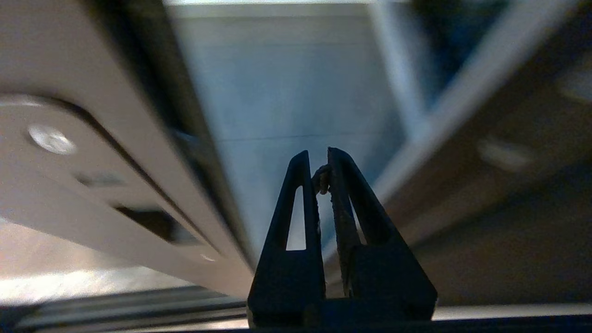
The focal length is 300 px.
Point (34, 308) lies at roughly 104.5 centimeters from the camera.
